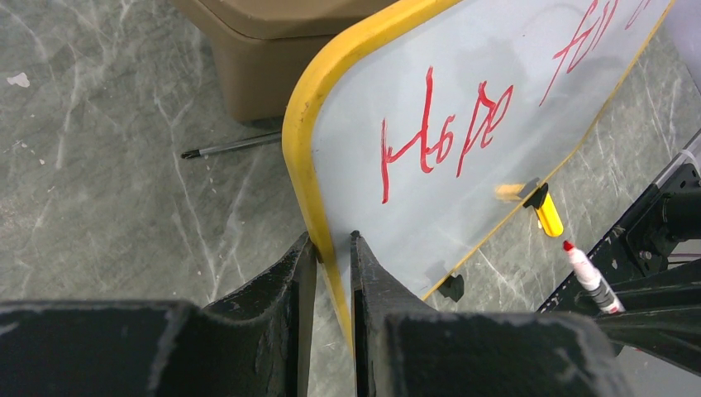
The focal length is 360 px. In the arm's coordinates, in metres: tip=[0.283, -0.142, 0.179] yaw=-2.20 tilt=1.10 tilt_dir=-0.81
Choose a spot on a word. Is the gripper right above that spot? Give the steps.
Word: pixel (444, 144)
Going straight down, the gripper lands at: (334, 242)
Offset right in the picture ≈ 0.040 m
Offset up in the picture ≈ 0.042 m
Picture right, in the arm's axes = (cos(yaw), sin(yaw)) = (cos(-2.20), sin(-2.20)) = (-0.589, -0.808)
Picture up, in the arm's axes = (-sin(yaw), cos(yaw)) = (0.808, -0.589)
Move = offset right × picture right + offset up × picture up = 0.040 × (-0.589, -0.808) + 0.042 × (0.808, -0.589) = (0.010, -0.057) m
New position = tip + move = (0.283, -0.142) + (0.010, -0.057) = (0.293, -0.199) m
Distance to move = √(0.010² + (-0.057)²) = 0.058 m
Lined up (within 0.02 m)? 0.058 ≥ 0.02, so no
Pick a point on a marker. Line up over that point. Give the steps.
Marker: pixel (590, 277)
Going straight down, the gripper lands at: (334, 242)
Offset right in the picture ≈ 0.127 m
Offset up in the picture ≈ -0.014 m
Picture right, in the arm's axes = (cos(yaw), sin(yaw)) = (cos(-2.20), sin(-2.20)) = (-0.589, -0.808)
Picture up, in the arm's axes = (-sin(yaw), cos(yaw)) = (0.808, -0.589)
Move = offset right × picture right + offset up × picture up = 0.127 × (-0.589, -0.808) + (-0.014) × (0.808, -0.589) = (-0.086, -0.094) m
New position = tip + move = (0.283, -0.142) + (-0.086, -0.094) = (0.197, -0.236) m
Distance to move = √((-0.086)² + (-0.094)²) = 0.127 m
Lined up already (within 0.02 m)? 0.127 ≥ 0.02, so no
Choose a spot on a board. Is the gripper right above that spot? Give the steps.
Board: pixel (451, 95)
Going straight down, the gripper lands at: (334, 242)
Offset right in the picture ≈ 0.030 m
Offset up in the picture ≈ 0.052 m
Picture right, in the arm's axes = (cos(yaw), sin(yaw)) = (cos(-2.20), sin(-2.20)) = (-0.589, -0.808)
Picture up, in the arm's axes = (-sin(yaw), cos(yaw)) = (0.808, -0.589)
Move = offset right × picture right + offset up × picture up = 0.030 × (-0.589, -0.808) + 0.052 × (0.808, -0.589) = (0.024, -0.055) m
New position = tip + move = (0.283, -0.142) + (0.024, -0.055) = (0.307, -0.197) m
Distance to move = √(0.024² + (-0.055)²) = 0.060 m
Lined up (within 0.02 m)? 0.060 ≥ 0.02, so no
